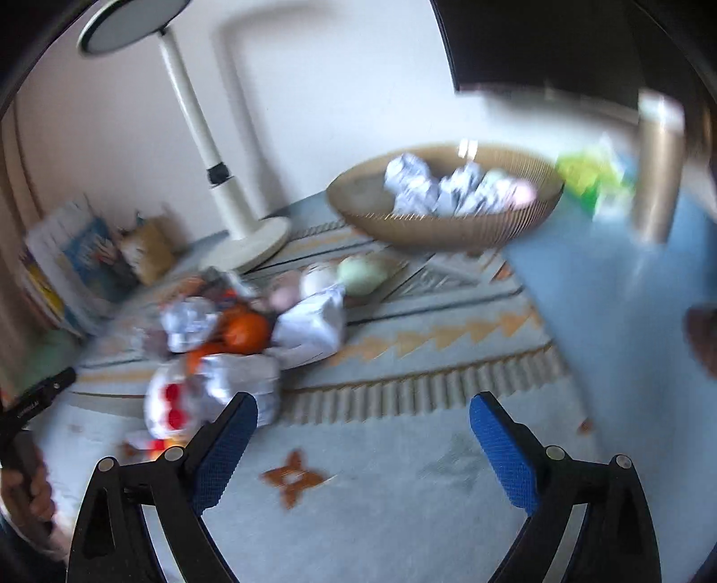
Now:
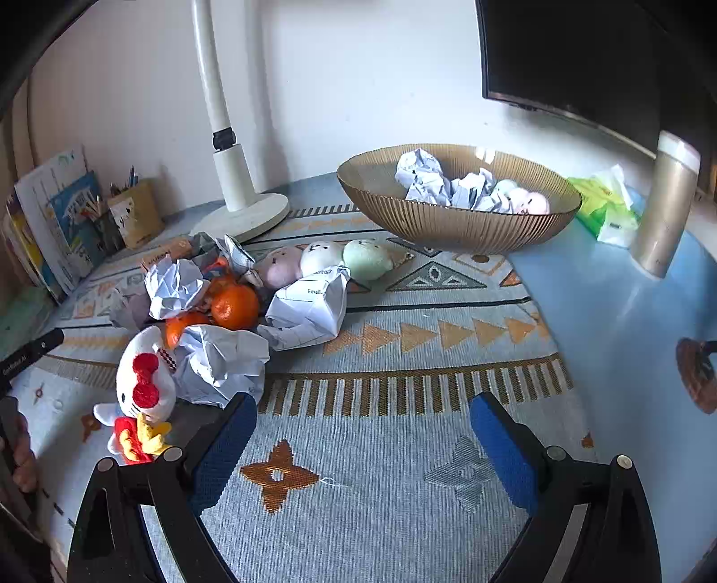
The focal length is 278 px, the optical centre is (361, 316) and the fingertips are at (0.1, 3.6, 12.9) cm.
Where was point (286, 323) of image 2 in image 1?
[290, 343]
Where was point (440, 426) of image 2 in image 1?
[436, 423]
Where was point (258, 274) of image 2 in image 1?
[262, 302]
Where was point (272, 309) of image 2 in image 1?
[276, 333]
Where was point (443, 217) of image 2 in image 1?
[429, 224]
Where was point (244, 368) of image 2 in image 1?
[255, 388]
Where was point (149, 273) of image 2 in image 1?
[163, 312]
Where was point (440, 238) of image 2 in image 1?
[431, 242]
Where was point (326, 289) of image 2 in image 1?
[323, 309]
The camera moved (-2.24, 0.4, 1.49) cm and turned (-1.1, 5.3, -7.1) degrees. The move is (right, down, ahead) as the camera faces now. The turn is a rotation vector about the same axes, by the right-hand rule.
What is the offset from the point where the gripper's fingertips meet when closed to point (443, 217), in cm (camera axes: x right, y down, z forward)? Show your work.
Match in image 1: (429, 224)
Lens distortion: too large to triangulate
Estimated depth ≈ 18.2 cm
Right of the camera ≈ 5.9 cm
Down from the camera ≈ -7.0 cm
From the fingertips = (right, down, depth) − fingertips = (5.9, -7.0, 18.2) − (0.1, 3.6, 12.9) = (5.8, -10.6, 5.3) cm
If I closed now, would that point be between the fingertips? no
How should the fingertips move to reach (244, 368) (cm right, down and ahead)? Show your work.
Match in image 1: (255, 388)
Lens distortion: small
With the camera's turn undone = (255, 388) rotated by (1.1, -5.3, 7.1) degrees = (217, 369)
Parallax in x = 217 − 244 = -27 px
Pixels from centre = 217 − 361 = -144 px
Depth = (focal length × move right − pixels from centre × move ahead) / parallax = (278 × (-2.24) − (-144) × 1.49) / (-27) = (-622.72 − (-214.56)) / (-27) = -408.16 / (-27) = 15.1 cm
Right of the camera ≈ -6.8 cm
Down from the camera ≈ 3.0 cm
From the fingertips = (right, down, depth) − fingertips = (-6.8, 3.0, 15.1) − (0.1, 3.6, 12.9) = (-6.9, -0.6, 2.2) cm
If I closed now, would that point be between the fingertips? no
